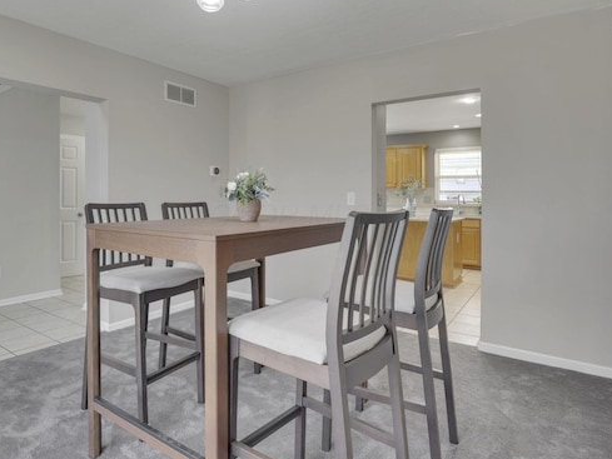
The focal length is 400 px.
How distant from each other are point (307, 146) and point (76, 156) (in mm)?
3617

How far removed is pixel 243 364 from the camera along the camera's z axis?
8.92ft

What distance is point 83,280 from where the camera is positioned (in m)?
5.21

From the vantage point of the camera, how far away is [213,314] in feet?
4.15

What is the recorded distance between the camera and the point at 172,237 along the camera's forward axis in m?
1.39

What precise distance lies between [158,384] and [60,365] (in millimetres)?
773

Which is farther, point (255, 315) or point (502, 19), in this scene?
point (502, 19)

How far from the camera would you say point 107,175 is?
330cm

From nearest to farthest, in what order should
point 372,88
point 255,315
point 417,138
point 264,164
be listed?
point 255,315 → point 372,88 → point 264,164 → point 417,138

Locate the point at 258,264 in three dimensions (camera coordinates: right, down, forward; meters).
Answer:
(-0.31, 0.22, 2.56)

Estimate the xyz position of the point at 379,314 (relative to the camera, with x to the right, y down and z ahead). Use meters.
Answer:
(0.25, 0.29, 1.38)

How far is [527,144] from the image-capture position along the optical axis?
2814 millimetres

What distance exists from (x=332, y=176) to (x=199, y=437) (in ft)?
8.13

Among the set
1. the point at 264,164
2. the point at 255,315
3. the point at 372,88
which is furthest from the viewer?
the point at 264,164

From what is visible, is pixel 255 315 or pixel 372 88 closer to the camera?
pixel 255 315

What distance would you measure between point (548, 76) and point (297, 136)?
2.10 metres

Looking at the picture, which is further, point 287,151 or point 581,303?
point 287,151

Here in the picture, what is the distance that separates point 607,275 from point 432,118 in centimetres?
393

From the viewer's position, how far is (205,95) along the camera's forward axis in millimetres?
4138

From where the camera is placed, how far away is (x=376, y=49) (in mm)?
3292

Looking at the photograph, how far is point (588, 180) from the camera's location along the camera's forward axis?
8.65 ft

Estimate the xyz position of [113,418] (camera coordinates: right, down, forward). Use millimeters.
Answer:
(-766, 748, 1590)

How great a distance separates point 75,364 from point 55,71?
2.12 metres
